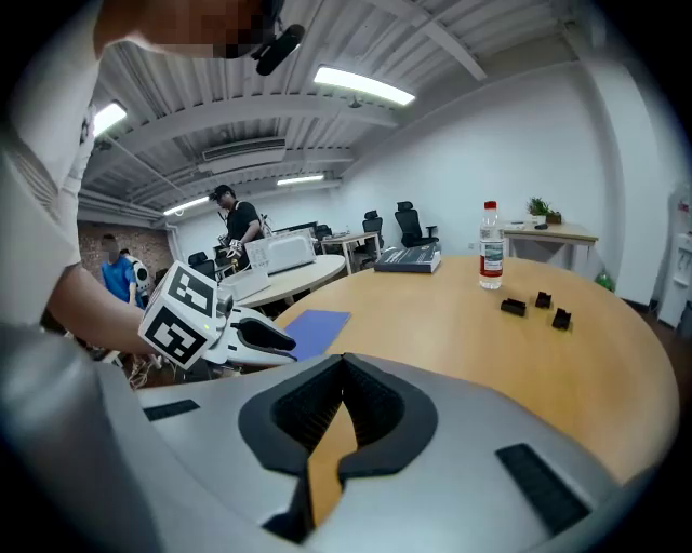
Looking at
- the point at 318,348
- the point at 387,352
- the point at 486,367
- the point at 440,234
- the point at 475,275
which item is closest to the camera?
the point at 486,367

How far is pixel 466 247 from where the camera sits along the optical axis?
2.29 metres

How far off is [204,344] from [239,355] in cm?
5.2

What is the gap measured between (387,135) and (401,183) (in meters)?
1.05

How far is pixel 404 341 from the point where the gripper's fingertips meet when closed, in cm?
22.6

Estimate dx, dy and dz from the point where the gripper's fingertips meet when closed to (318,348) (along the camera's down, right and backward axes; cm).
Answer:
(9.9, -4.5, -20.8)

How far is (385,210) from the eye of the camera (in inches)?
143.79

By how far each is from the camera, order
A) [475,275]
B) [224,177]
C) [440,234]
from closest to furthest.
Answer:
[475,275], [440,234], [224,177]

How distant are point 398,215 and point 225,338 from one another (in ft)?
10.12

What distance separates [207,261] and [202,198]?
5.718 feet

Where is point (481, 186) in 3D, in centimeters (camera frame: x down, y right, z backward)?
(-124.6, 195.5, -174.9)

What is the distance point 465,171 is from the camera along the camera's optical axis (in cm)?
185.9

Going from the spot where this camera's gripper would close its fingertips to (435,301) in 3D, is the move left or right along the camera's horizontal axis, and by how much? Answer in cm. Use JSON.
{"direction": "right", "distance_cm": 23.8}

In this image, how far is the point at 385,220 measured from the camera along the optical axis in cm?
377.4

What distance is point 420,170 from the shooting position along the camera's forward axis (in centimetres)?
250.6

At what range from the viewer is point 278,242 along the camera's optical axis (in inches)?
41.51

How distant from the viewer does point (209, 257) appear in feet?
13.19

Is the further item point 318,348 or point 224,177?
point 224,177

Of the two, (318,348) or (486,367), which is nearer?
(486,367)

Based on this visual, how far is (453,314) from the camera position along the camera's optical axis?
31.4cm

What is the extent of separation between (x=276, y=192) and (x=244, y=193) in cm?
89.0

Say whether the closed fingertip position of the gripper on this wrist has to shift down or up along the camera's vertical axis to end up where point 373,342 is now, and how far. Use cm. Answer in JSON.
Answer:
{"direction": "down", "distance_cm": 8.1}

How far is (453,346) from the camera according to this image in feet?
0.78

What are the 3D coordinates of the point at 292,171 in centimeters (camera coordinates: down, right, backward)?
(-299.3, -149.7, -419.0)

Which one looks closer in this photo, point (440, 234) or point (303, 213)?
point (440, 234)

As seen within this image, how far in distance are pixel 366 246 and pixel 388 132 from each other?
97.81 inches

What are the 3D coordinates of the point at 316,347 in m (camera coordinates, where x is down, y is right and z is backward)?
(0.151, -0.057, -0.318)
